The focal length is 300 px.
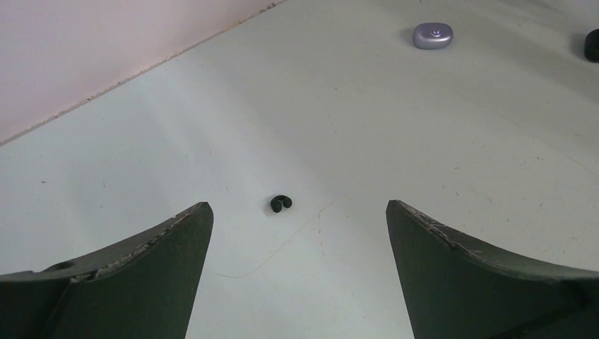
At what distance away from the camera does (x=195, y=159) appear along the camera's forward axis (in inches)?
16.97

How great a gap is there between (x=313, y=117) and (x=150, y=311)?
389 mm

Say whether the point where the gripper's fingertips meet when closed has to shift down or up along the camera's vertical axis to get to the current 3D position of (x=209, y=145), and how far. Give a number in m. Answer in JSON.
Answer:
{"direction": "up", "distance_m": 0.054}

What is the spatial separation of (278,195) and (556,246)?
327 millimetres

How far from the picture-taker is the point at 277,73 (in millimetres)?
507

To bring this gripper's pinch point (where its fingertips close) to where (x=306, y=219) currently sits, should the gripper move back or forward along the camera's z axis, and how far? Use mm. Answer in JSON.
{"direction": "forward", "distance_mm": 226}

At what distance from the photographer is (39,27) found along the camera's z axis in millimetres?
418

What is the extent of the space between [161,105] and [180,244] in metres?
0.438

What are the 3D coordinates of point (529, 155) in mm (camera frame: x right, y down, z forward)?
(304, -19, 401)

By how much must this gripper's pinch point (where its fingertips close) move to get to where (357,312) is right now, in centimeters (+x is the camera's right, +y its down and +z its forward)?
(6.1, 13.2, 17.2)

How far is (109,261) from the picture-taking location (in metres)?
0.077

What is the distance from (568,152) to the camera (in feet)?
1.310

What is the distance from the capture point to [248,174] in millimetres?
413

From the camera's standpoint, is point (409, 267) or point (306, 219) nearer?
point (409, 267)

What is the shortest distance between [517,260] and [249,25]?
23.79 inches

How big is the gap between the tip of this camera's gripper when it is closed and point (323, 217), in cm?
23.2

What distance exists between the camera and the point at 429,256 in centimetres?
9.9

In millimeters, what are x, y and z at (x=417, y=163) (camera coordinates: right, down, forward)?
(155, -8, 405)

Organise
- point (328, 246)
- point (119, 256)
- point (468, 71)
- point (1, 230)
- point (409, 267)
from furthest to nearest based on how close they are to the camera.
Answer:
point (468, 71), point (1, 230), point (328, 246), point (409, 267), point (119, 256)

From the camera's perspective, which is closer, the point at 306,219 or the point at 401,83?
the point at 306,219

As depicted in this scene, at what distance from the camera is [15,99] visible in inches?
18.01

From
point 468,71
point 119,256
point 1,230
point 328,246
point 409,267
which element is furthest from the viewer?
point 468,71

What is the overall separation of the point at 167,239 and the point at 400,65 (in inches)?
19.24

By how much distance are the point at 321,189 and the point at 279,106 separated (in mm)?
156

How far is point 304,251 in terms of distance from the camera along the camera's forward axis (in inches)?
14.04

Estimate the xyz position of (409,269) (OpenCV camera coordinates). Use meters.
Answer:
(0.042, 0.039, 0.118)

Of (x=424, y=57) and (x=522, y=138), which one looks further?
(x=424, y=57)
